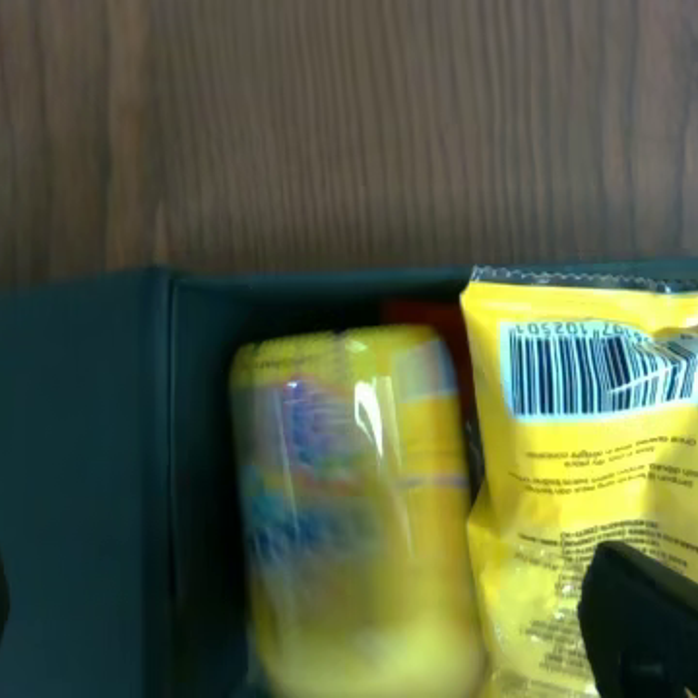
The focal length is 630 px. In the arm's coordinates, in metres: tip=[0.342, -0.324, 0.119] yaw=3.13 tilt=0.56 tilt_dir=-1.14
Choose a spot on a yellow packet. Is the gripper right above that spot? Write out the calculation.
Yellow packet: pixel (691, 413)
Where the gripper would land: (352, 492)
Offset right in the picture: about 0.072 m
Offset up in the picture: about 0.023 m
Picture right, in the arm's axes = (cos(yaw), sin(yaw)) = (cos(3.13), sin(3.13)) = (-1.000, 0.012)
Picture up, in the arm's axes = (-sin(yaw), cos(yaw)) = (-0.012, -1.000)
Move = offset right * picture right + offset up * picture up = 0.072 * (-1.000, 0.012) + 0.023 * (-0.012, -1.000) = (-0.072, -0.022) m
Target = tip + move = (0.342, -0.324) + (-0.072, -0.022) = (0.270, -0.346) m
Distance to move = sqrt((-0.072)^2 + (-0.022)^2) = 0.075 m
Lined up (within 0.02 m)? 0.075 >= 0.02, so no
